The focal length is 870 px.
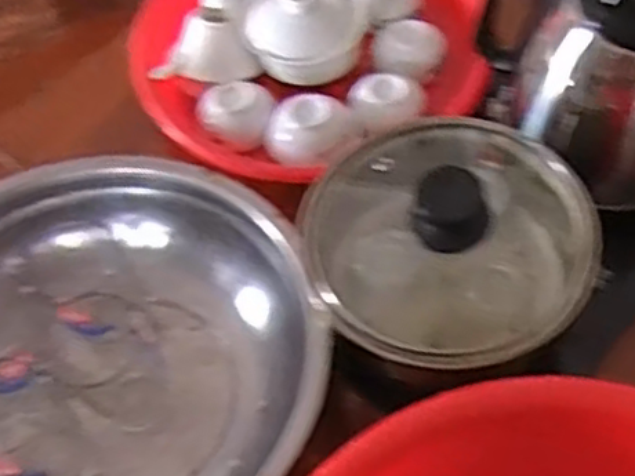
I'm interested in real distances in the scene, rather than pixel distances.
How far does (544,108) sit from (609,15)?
7.5 centimetres

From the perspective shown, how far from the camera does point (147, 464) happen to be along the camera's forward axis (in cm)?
53.3

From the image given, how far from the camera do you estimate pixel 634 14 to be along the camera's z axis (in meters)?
0.488

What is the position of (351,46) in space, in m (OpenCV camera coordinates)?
(0.026, -0.137, 0.647)

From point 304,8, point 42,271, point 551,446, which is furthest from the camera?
point 304,8

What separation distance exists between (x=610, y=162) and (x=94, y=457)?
0.372 meters

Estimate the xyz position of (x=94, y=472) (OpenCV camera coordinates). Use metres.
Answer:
(-0.129, 0.138, 0.527)

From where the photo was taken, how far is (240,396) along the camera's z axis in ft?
1.761

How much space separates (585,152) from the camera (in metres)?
0.565

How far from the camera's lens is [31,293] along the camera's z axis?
0.502 m

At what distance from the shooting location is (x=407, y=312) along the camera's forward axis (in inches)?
20.86

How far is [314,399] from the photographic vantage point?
0.467 meters

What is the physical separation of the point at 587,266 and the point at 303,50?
27.9 cm

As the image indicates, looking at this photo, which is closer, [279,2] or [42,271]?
[42,271]

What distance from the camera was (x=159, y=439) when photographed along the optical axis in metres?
0.540

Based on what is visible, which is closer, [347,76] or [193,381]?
[193,381]

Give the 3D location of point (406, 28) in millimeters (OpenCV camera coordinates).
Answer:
(67, -154, 657)

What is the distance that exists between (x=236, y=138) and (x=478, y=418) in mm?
302

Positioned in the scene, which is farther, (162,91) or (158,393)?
(162,91)

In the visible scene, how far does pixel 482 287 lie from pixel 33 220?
11.07 inches

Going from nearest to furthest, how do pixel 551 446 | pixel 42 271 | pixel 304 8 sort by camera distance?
pixel 551 446 → pixel 42 271 → pixel 304 8

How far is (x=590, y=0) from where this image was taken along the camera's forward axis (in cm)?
50.2

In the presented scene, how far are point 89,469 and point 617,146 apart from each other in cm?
38.2
